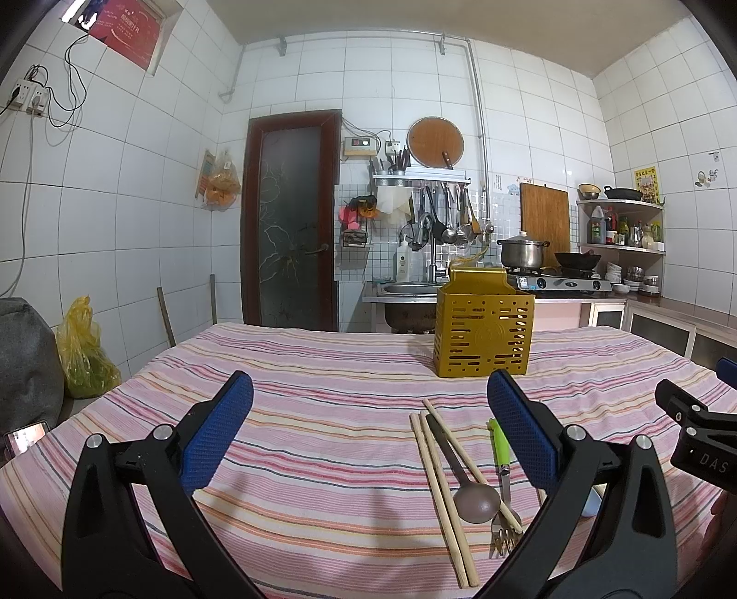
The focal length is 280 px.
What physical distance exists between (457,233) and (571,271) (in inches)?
29.35

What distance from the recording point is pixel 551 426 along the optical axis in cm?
6.5

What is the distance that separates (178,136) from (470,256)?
192.6 centimetres

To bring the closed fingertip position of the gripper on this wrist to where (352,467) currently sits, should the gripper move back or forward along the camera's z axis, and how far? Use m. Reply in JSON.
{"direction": "forward", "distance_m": 0.089}

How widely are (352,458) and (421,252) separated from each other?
1508 mm

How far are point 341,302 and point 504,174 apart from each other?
1.384 meters

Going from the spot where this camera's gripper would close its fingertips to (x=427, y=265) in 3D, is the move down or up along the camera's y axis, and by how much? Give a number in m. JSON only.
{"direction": "up", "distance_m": 0.204}

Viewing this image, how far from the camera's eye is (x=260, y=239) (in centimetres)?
175.2

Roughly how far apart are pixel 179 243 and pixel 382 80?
1.681 metres

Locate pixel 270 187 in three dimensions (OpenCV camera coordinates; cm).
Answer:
(-64.5, -69.5, 170.3)

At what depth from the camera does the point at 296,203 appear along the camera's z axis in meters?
1.713

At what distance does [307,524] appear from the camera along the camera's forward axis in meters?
0.152

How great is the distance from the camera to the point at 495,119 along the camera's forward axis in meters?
1.576

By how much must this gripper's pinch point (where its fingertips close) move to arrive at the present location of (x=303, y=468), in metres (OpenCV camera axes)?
(-0.057, 0.119, 0.082)

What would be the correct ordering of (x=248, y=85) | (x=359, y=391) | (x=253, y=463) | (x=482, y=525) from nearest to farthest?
1. (x=482, y=525)
2. (x=253, y=463)
3. (x=359, y=391)
4. (x=248, y=85)

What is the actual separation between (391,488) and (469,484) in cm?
6.5

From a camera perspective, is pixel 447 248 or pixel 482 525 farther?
pixel 447 248

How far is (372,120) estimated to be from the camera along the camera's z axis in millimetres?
1608

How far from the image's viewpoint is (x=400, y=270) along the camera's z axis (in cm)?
167.0

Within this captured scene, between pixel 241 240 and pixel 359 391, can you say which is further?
pixel 241 240

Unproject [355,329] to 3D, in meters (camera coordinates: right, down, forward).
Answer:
(-0.083, 0.223, 1.786)

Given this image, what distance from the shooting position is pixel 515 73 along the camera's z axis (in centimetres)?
150.8

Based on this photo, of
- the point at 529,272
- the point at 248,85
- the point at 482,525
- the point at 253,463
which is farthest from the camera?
the point at 248,85

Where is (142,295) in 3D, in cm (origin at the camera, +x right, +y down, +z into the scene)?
(-110.6, 0.9, 106.8)

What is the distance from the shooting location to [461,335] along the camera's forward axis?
408mm

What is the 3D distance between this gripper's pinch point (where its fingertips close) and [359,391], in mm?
256

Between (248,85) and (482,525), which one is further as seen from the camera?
(248,85)
